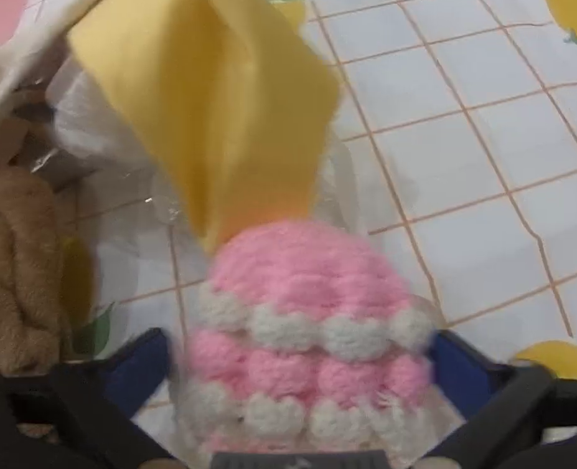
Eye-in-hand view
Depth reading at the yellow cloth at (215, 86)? The camera is 4.7 inches from the yellow cloth at (215, 86).
